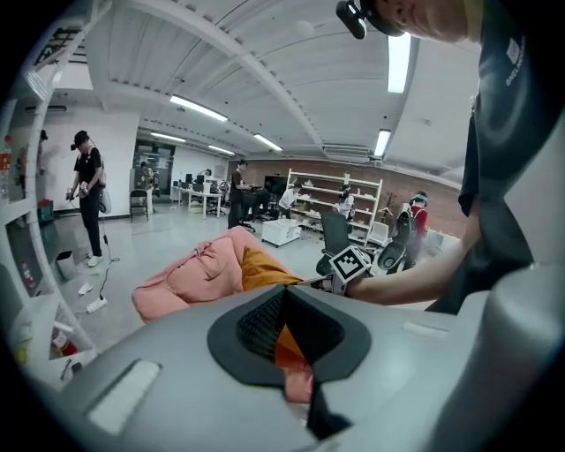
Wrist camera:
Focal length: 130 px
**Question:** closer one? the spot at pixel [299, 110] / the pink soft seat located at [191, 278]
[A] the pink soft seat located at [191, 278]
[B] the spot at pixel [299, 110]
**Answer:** A

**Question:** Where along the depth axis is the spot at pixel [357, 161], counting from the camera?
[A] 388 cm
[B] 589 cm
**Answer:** A

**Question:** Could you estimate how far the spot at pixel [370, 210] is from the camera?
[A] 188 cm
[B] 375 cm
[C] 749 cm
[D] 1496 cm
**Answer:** B

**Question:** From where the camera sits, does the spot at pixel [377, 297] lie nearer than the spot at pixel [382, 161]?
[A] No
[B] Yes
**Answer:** B

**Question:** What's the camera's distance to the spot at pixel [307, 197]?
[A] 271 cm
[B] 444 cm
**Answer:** B

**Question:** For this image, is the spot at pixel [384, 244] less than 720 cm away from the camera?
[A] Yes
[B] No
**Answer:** A

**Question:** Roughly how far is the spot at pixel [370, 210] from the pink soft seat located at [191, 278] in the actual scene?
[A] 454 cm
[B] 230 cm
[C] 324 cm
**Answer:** A

